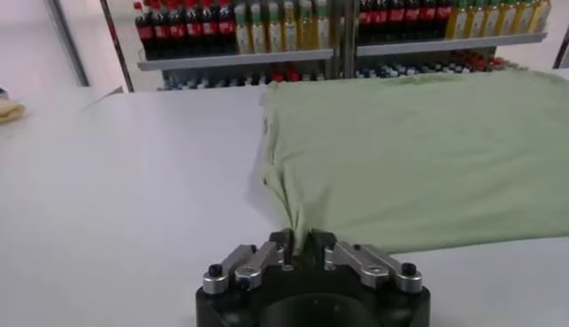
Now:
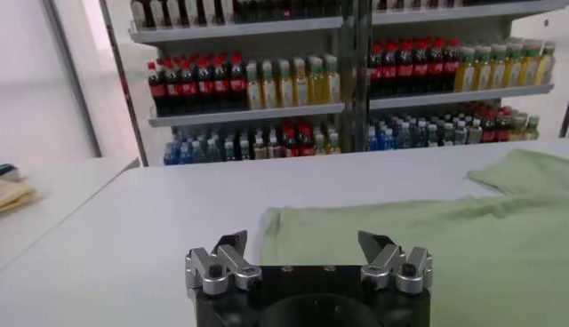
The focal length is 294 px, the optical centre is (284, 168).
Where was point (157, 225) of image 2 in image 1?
[132, 132]
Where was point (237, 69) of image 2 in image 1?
[225, 11]
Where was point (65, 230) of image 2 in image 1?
[51, 136]
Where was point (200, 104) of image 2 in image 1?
[188, 47]
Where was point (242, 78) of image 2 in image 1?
[230, 21]
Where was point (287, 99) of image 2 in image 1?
[276, 44]
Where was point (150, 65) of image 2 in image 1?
[136, 5]
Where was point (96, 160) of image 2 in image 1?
[82, 88]
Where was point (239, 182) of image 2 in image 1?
[210, 103]
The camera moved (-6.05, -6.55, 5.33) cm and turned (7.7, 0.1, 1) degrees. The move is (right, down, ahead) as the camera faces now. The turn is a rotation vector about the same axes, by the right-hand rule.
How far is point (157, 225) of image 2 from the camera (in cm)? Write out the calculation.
Same point in image 1: (132, 132)
Lens distortion: small
Corrected for the turn = (132, 132) rotated by (-7.7, -0.1, -1) degrees = (132, 174)
Shift in y = 174 - 225 = -51 px
Pixels from centre = 174 - 168 = 6 px
Depth = (focal length * move down - pixels from centre * move ahead) / shift = (294 * (-6.55) - 6 * 5.33) / (-51) = (-1925.7 - 31.98) / (-51) = -1957.68 / (-51) = 38.4 cm
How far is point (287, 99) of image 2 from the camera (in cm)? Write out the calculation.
Same point in image 1: (276, 44)
Lens distortion: small
Corrected for the turn = (276, 44) rotated by (-7.7, -0.1, -1) degrees = (274, 88)
Shift in x = 274 - 287 = -13 px
Pixels from centre = 274 - 284 = -10 px
Depth = (focal length * move right - pixels from centre * move ahead) / shift = (294 * (-6.05) - (-10) * 5.33) / (-13) = (-1778.7 - (-53.3)) / (-13) = -1725.4 / (-13) = 132.7 cm
